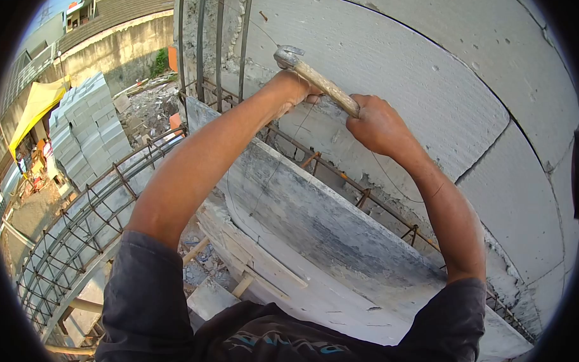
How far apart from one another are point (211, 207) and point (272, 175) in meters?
0.45

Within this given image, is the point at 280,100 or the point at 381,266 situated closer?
the point at 280,100

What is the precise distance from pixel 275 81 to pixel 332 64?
0.393 feet

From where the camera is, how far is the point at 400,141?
0.22m

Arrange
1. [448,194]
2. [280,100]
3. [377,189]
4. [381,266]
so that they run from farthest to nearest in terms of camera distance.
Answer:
[377,189]
[381,266]
[280,100]
[448,194]

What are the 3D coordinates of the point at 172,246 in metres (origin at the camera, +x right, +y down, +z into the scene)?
(-0.135, 0.076, 0.187)

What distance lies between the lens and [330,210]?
0.986 feet

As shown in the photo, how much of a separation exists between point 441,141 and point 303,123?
0.29m

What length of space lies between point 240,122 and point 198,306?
4.403 feet

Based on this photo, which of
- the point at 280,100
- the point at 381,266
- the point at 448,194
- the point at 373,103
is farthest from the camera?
the point at 381,266

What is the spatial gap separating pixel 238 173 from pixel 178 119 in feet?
1.80

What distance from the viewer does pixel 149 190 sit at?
16.6 cm

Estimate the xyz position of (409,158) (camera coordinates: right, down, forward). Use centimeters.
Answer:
(15.6, -2.8, 21.6)

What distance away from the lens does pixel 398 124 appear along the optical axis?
227 millimetres

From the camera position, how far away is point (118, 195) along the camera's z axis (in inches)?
19.02

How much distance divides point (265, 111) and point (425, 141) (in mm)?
278

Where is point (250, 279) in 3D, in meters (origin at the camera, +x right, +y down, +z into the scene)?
(-0.282, 0.713, 1.267)

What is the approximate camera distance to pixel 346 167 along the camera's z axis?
42.5cm

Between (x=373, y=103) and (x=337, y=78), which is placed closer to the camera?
(x=373, y=103)

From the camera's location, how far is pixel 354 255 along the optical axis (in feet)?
1.09

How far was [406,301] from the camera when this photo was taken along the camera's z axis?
0.32 meters

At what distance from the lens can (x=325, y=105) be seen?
0.37 metres
